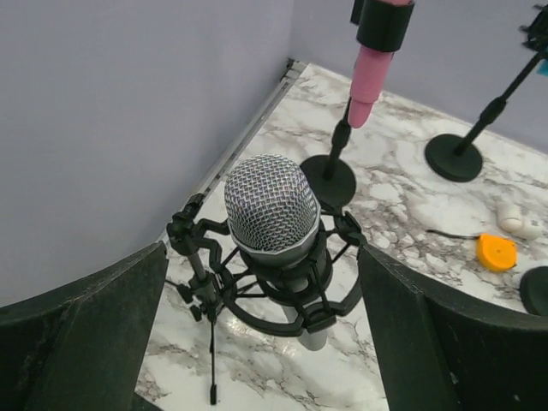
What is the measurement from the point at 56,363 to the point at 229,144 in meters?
0.612

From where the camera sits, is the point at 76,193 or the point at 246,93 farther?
the point at 246,93

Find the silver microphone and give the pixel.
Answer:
(272, 214)

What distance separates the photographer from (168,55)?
393 mm

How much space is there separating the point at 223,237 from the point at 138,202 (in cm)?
13.9

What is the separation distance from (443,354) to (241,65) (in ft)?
1.920

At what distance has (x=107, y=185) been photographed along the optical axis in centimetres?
39.3

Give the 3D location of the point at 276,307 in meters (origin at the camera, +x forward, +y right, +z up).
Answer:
(0.486, 0.000, -0.142)

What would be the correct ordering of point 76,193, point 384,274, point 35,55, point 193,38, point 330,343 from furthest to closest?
point 330,343
point 193,38
point 76,193
point 35,55
point 384,274

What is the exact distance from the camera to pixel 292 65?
2.555 ft

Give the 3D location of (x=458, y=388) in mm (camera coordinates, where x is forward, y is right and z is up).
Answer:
(70, 38, -38)

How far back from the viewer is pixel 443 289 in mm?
92

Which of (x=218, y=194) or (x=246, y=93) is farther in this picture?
(x=246, y=93)

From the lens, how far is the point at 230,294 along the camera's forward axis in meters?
0.202

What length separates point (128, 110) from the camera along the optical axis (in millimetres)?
373

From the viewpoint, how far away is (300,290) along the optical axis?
192 mm

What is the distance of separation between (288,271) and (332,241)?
1.217 ft

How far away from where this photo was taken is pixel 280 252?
16.5cm

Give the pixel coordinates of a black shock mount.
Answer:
[330,300]
